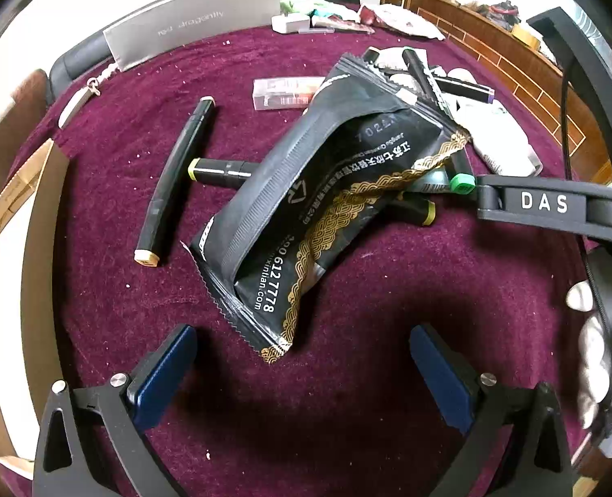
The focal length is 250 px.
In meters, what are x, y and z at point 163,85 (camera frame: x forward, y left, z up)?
(0.203, 0.160, 0.187)

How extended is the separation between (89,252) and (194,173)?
96 millimetres

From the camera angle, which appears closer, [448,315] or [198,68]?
[448,315]

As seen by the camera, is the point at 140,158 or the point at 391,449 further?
the point at 140,158

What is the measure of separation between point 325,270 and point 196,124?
13.3cm

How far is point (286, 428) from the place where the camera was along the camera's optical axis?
0.301 ft

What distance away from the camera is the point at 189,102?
182 mm

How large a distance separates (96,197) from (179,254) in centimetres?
10.6

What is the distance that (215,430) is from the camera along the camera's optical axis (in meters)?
0.089

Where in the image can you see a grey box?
(187,26)

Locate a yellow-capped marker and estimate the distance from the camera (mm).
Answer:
(219, 170), 130 mm

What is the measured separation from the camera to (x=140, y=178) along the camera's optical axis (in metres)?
0.147

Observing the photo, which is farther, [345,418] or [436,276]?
[436,276]

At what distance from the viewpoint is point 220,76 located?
0.201 m

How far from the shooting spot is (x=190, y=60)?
22.6 cm

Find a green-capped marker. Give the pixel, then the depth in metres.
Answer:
(461, 184), 0.101 metres

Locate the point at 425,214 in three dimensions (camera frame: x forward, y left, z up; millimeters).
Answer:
(124, -65, 19)

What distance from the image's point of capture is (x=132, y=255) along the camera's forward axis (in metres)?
0.123

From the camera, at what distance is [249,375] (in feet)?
0.333

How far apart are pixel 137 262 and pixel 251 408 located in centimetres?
10.3
